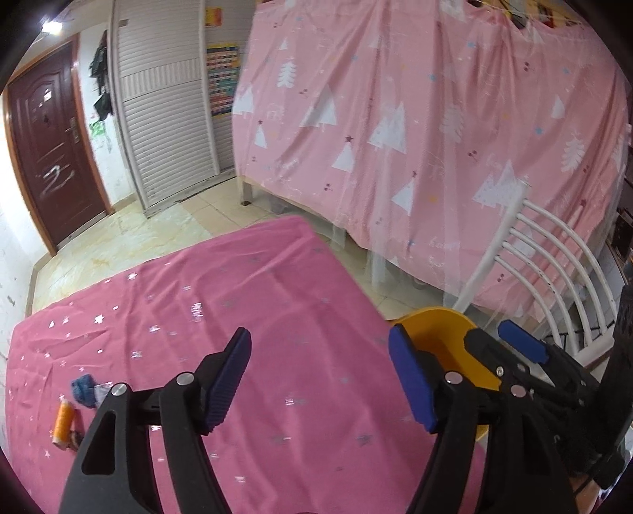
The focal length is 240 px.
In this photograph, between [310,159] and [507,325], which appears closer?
[507,325]

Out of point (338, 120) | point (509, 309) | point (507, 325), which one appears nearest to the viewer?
point (507, 325)

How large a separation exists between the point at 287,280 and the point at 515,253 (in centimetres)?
45.3

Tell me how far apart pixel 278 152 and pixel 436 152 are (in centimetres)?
85.4

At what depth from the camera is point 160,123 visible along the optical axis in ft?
4.343

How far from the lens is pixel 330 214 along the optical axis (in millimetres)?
1196

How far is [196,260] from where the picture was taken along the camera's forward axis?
0.270 m

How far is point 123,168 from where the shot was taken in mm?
1630

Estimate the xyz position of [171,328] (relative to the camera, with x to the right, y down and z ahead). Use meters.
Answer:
(-0.146, 0.058, 0.206)

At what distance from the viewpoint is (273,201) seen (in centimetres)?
167.2

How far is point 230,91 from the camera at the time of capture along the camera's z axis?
161.5 centimetres

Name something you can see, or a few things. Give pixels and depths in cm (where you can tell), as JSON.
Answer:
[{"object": "orange spool", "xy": [63, 423]}, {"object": "blue scrap", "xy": [85, 390]}, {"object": "pink desk", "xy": [257, 285], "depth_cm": 24.9}]

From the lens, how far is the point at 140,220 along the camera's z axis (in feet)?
5.431

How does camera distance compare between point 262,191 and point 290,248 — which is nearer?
point 290,248

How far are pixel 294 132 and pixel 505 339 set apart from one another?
4.161ft

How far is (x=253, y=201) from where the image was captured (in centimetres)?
180.4

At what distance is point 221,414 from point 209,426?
1.1 cm

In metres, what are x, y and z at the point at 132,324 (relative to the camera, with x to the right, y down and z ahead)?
(-0.201, 0.059, 0.202)
